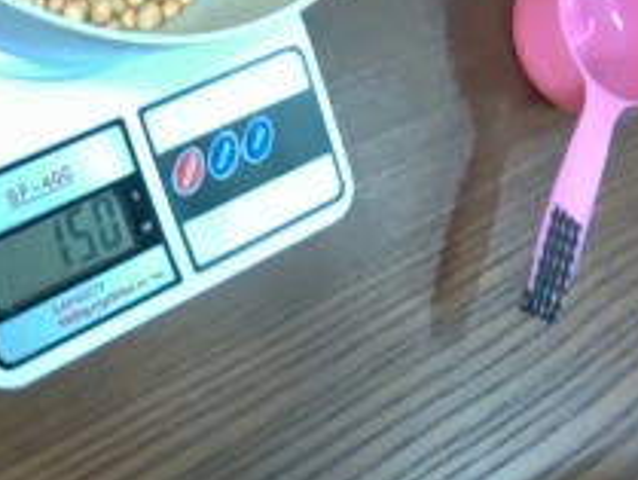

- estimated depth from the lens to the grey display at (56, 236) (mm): 291
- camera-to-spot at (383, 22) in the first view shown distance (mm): 398
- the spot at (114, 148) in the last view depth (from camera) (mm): 304
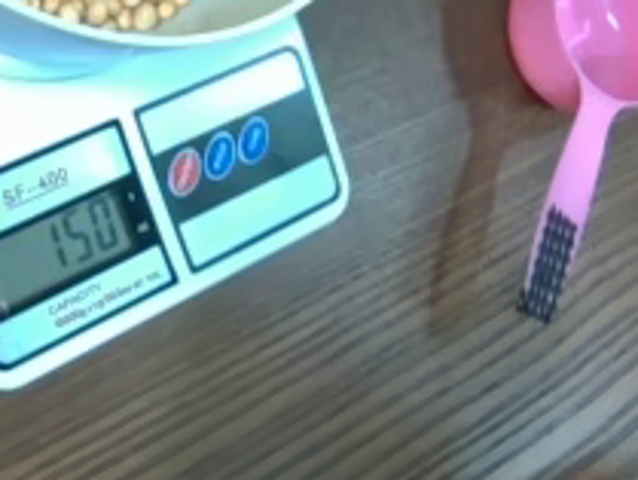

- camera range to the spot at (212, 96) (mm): 326
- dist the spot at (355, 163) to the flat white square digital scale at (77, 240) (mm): 125
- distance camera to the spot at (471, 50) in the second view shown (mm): 424
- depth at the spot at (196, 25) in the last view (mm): 277
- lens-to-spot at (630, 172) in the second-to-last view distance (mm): 468
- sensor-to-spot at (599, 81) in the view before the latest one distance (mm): 443
